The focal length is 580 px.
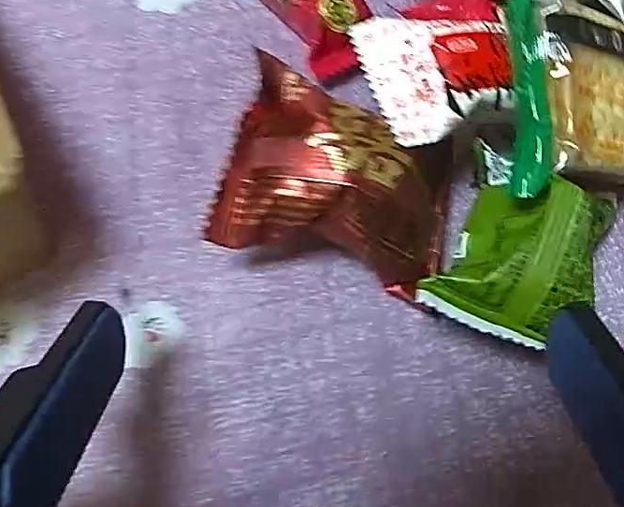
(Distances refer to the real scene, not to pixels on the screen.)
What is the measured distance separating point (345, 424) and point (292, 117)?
76mm

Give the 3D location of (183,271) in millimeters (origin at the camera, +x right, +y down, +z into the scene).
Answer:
(-33, 5, 148)

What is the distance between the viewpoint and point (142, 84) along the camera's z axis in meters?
0.17

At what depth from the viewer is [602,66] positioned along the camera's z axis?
0.458 feet

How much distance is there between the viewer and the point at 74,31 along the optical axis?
17.4 cm

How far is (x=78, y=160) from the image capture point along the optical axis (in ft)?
0.51

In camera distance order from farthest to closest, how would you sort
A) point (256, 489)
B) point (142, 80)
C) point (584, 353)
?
point (142, 80)
point (256, 489)
point (584, 353)

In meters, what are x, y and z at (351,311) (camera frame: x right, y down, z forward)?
(0.010, 0.015, 0.150)

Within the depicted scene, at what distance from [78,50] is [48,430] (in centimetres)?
13.5

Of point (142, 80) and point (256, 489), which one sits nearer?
point (256, 489)

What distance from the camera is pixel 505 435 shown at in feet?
0.46

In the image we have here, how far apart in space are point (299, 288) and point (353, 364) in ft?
0.08

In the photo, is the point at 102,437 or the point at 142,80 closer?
the point at 102,437

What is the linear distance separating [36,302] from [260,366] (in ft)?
0.20

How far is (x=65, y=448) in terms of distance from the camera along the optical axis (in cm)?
8.7

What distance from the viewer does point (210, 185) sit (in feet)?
0.52

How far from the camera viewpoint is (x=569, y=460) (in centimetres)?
13.7

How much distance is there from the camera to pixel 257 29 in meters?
0.18

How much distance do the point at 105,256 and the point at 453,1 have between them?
124mm

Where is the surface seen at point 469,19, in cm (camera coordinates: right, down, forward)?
(4.5, -6.5, 14.9)

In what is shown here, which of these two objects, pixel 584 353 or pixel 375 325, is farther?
pixel 375 325

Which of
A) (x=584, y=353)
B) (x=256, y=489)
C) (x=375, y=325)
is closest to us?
(x=584, y=353)

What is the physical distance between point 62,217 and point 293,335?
7.1cm
